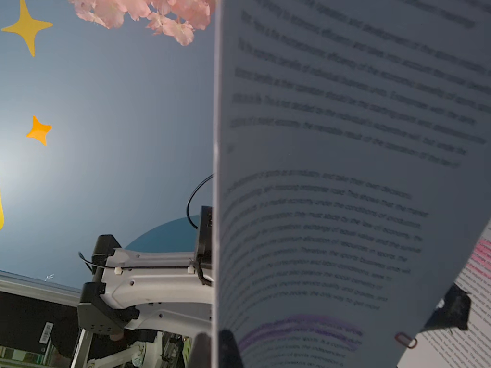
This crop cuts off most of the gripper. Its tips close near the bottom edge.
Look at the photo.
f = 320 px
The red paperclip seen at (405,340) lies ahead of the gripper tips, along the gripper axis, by 3.3 cm.
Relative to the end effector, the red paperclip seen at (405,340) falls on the right.
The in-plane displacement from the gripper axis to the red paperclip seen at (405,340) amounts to 8.5 cm to the right and 3.7 cm down.
